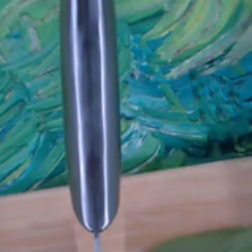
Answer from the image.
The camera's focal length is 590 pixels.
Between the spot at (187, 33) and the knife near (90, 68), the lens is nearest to the knife near (90, 68).
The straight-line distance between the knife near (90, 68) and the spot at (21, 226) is 10.1 centimetres.
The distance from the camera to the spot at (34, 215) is 22.9 centimetres.
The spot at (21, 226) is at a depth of 22.8 centimetres.
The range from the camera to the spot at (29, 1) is 26.0 centimetres.
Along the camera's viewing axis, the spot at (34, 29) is 25.7 centimetres out.
